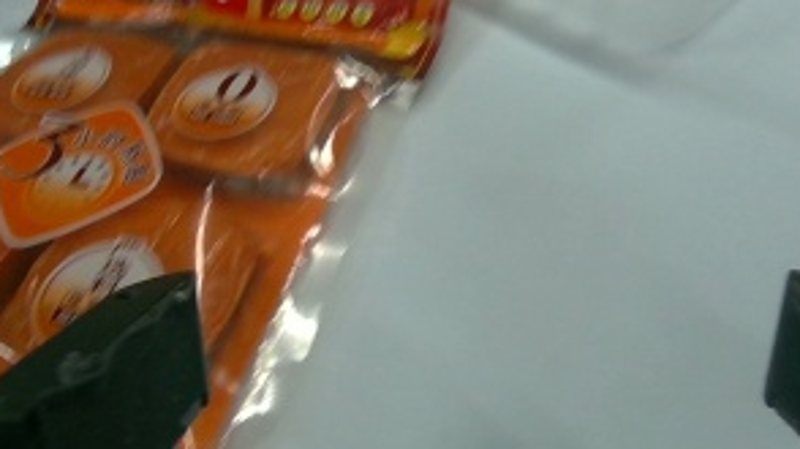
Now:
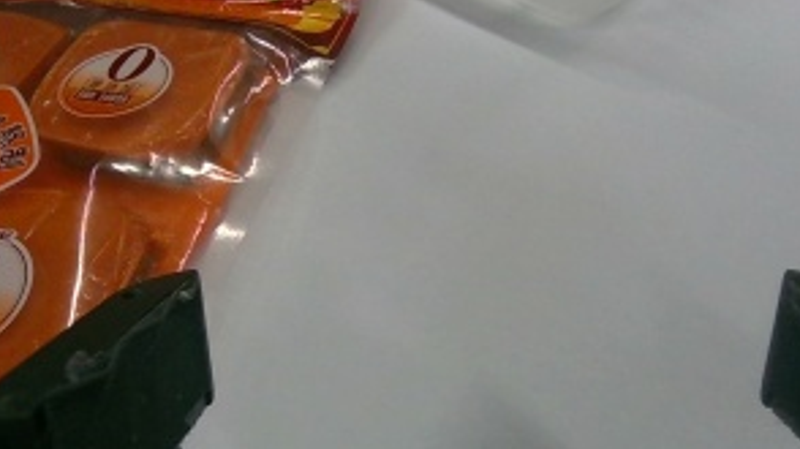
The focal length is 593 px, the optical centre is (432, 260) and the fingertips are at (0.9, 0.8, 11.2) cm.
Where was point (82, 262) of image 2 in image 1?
[202, 272]
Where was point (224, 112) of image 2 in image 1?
[321, 133]
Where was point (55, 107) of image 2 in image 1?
[170, 126]
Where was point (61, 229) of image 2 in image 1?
[182, 241]
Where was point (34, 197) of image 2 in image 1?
[157, 210]
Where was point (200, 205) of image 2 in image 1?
[303, 220]
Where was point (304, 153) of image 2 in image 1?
[393, 173]
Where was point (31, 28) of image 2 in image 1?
[143, 49]
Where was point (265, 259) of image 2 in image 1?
[358, 272]
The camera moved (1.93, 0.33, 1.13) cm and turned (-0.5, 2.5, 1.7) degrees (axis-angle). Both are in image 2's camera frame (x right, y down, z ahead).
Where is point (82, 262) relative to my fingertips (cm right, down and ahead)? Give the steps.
Same point in image 1: (202, 272)
Lens distortion: small
Without the rotation = (202, 272) rotated by (0.5, -2.5, -1.7) degrees = (172, 274)
Parallax in x = 172 - 82 = 90 px
Pixels from centre = 172 - 432 = -260 px
Depth = (focal length * move right - pixels from centre * move ahead) / parallax = (593 * 1.93 - (-260) * 1.13) / 90 = (1144.49 - (-293.8)) / 90 = 1438.29 / 90 = 16.0 cm
Right of the camera = (x - centre x) * depth / focal length = (82 - 432) * 16.0 / 593 = -9.4 cm
Down from the camera = (y - centre y) * depth / focal length = (262 - 260) * 16.0 / 593 = 0.1 cm
Offset = (right, down, depth) - fingertips = (-9.4, 0.1, 16.0) - (0.9, 0.8, 11.2) = (-10.3, -0.7, 4.8) cm
Between the fingers? no
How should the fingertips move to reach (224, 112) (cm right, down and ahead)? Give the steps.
Same point in image 1: (321, 133)
Lens distortion: small
Without the rotation = (321, 133) rotated by (0.5, -2.5, -1.7) degrees = (290, 130)
Parallax in x = 290 - 224 = 66 px
Pixels from centre = 290 - 432 = -142 px
Depth = (focal length * move right - pixels from centre * move ahead) / parallax = (593 * 1.93 - (-142) * 1.13) / 66 = (1144.49 - (-160.46)) / 66 = 1304.95 / 66 = 19.8 cm
Right of the camera = (x - centre x) * depth / focal length = (224 - 432) * 19.8 / 593 = -6.9 cm
Down from the camera = (y - centre y) * depth / focal length = (112 - 260) * 19.8 / 593 = -4.9 cm
Offset = (right, down, depth) - fingertips = (-6.9, -4.9, 19.8) - (0.9, 0.8, 11.2) = (-7.8, -5.7, 8.6) cm
Between the fingers? no
